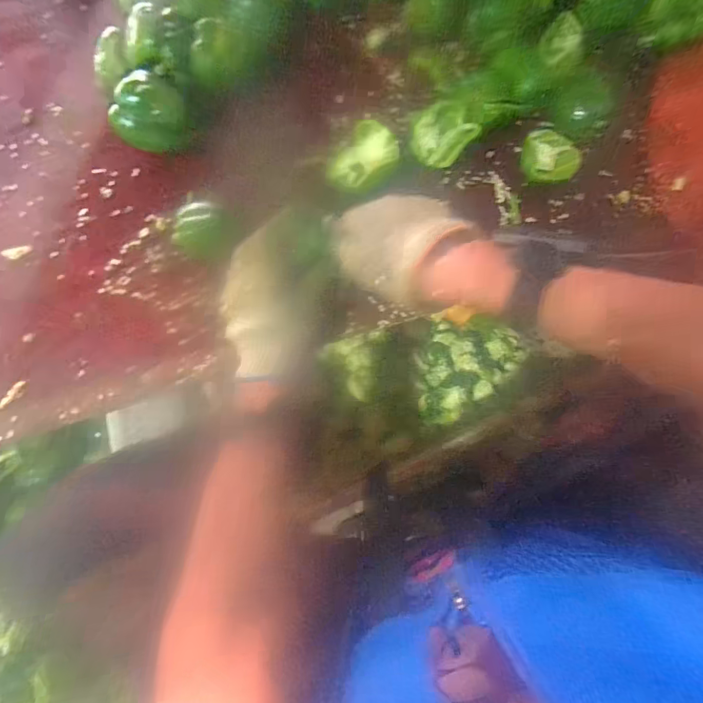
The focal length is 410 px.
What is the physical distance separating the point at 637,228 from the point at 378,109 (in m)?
0.338

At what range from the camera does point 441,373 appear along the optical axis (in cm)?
66.6

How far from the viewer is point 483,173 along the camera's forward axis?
0.492m

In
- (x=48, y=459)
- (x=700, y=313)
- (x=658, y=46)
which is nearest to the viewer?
(x=700, y=313)

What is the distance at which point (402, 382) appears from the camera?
0.658 meters

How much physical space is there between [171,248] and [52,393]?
0.196 meters

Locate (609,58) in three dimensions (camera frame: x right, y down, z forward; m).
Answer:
(0.320, -0.364, 0.506)

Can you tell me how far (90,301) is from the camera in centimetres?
43.9

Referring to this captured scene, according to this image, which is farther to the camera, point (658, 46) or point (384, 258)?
point (658, 46)

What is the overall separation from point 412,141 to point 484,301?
30.0cm

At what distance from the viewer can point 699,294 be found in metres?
0.328

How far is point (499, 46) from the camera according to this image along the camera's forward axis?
0.490 m

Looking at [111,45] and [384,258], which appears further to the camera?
[111,45]

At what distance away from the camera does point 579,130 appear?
47.6 cm

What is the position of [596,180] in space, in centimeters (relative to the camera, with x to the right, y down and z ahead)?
(29.9, -20.8, 49.7)

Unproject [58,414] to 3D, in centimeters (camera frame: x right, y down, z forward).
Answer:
(-30.4, 6.5, 42.2)

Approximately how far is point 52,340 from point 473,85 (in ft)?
1.760

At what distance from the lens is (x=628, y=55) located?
0.502 m

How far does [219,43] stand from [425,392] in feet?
1.649

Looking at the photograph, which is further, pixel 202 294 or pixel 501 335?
pixel 501 335

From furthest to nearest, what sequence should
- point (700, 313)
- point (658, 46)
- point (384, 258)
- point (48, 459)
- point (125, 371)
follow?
point (48, 459) > point (658, 46) > point (125, 371) > point (700, 313) > point (384, 258)

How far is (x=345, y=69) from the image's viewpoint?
49.9 centimetres
